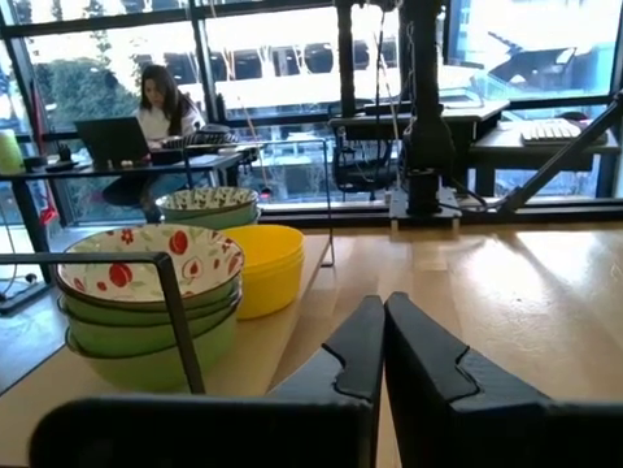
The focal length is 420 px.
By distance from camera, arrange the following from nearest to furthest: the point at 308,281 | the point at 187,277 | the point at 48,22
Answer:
the point at 187,277 → the point at 308,281 → the point at 48,22

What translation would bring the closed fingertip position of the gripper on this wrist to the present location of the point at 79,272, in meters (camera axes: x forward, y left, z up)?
(0.193, 0.178, -0.006)

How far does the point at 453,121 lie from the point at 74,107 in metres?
3.214

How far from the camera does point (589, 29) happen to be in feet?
8.476

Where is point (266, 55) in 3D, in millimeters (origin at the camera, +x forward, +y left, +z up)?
(3058, 314, 1282)

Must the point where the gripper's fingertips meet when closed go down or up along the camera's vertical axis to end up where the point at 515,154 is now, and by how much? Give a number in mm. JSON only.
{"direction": "up", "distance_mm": 222}

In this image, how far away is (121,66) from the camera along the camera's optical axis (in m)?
3.237

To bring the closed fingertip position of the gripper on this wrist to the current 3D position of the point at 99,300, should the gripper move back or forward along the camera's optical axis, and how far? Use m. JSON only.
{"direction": "forward", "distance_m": 0.146}

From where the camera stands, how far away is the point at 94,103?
3340 mm

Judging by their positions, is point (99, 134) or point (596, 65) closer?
point (99, 134)

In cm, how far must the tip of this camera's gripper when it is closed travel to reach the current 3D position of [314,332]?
35.1

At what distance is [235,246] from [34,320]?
2458mm

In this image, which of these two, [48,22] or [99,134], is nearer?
[99,134]

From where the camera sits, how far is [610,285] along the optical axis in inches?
18.67

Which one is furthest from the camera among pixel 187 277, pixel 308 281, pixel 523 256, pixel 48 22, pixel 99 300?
pixel 48 22

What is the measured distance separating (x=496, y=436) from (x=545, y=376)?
36.8cm

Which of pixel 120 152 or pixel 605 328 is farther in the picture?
pixel 120 152

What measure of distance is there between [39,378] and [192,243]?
0.167 metres

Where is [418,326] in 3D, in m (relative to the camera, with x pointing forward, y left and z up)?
(0.081, -0.021, -0.018)

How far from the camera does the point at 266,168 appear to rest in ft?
10.800

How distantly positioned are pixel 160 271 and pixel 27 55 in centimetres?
396.4

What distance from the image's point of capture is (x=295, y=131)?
3.176m

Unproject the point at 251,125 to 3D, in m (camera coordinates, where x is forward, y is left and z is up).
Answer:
(3.222, 0.447, 0.817)

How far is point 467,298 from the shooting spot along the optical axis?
1.583 ft

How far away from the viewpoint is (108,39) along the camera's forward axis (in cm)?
319.4

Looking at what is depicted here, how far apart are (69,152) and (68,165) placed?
0.625 feet

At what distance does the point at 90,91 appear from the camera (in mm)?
3319
